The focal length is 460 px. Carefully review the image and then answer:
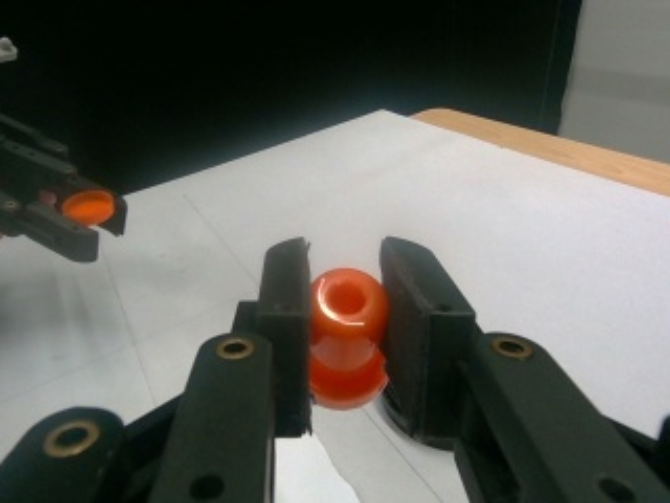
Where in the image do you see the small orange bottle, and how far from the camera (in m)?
(346, 338), 0.092 m

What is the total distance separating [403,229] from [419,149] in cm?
15.7

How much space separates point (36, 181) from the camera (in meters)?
0.26

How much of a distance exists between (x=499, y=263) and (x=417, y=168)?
6.48 inches

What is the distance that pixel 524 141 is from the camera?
0.52 meters

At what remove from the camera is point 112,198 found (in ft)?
0.84

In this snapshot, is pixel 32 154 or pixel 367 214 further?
pixel 367 214

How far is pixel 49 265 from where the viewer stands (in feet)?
1.22

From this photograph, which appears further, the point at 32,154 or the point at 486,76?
the point at 486,76

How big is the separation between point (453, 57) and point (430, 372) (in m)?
1.15

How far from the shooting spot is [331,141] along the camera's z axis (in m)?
0.53

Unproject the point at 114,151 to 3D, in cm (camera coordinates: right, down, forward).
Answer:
(-32.2, -14.5, 64.2)

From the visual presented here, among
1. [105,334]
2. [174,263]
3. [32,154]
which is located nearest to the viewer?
[32,154]

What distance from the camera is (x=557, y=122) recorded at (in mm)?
1641

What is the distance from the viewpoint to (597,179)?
1.292 feet

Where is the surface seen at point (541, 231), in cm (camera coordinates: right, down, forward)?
(14.8, -1.4, 33.9)

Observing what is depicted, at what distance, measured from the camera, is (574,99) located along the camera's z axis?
1.63 meters

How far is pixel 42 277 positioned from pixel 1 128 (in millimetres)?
144
